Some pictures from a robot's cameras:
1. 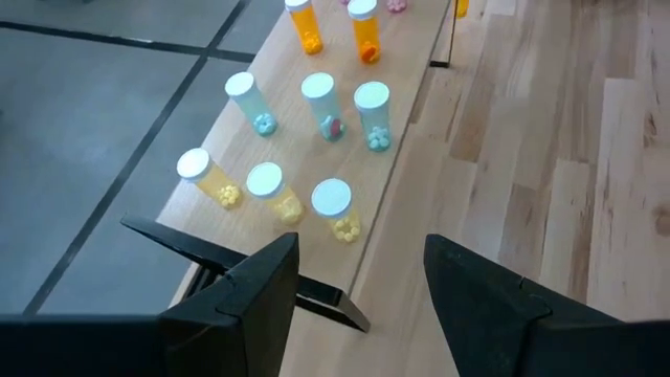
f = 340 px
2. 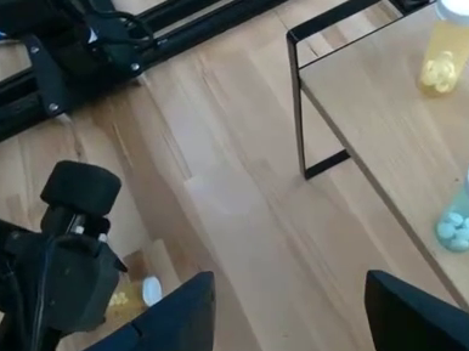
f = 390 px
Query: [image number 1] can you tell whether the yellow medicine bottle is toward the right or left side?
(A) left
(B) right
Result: A
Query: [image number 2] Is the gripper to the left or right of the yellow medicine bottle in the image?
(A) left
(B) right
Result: A
